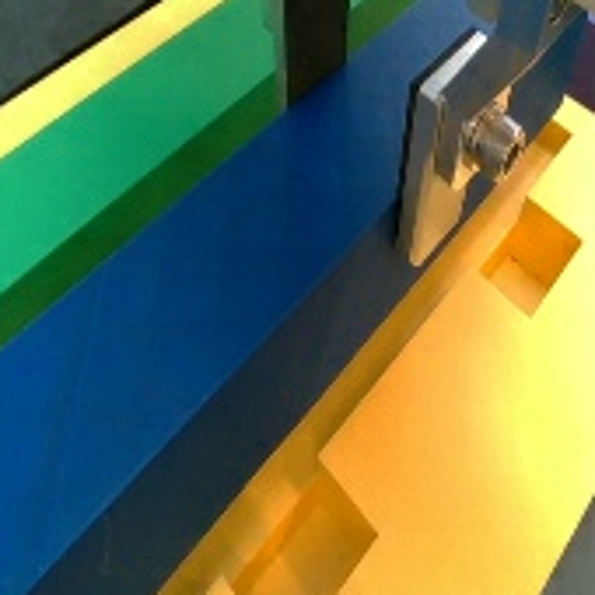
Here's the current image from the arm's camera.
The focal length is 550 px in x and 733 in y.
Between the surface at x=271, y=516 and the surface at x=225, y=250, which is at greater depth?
the surface at x=271, y=516
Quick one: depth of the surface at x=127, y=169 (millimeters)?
about 164 mm
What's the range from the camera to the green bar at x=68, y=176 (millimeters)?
about 164 mm
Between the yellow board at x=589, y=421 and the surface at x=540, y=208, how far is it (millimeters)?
about 61 mm
